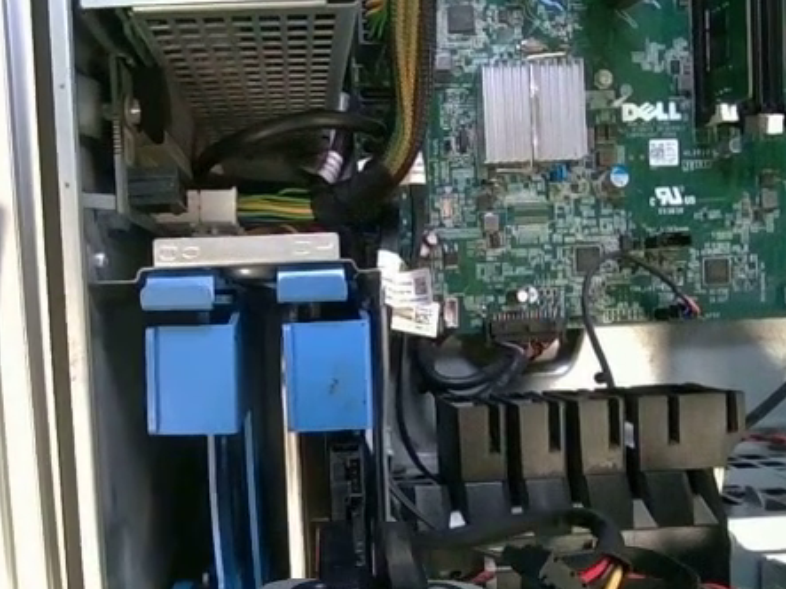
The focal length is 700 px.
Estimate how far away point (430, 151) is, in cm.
30.5
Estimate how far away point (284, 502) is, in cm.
18.5
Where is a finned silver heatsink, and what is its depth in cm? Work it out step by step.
Position in the image: (531, 100)
Opposite edges: (479, 116), (583, 110)
Span in pixels = √((583 − 479)² + (116 − 110)²) = 104 px
Actual span ≈ 4.5 cm
Distance from the camera = focal length × actual span ÷ span in pixels = 700 × 4.5 ÷ 104 = 30.3 cm
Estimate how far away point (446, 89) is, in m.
0.30
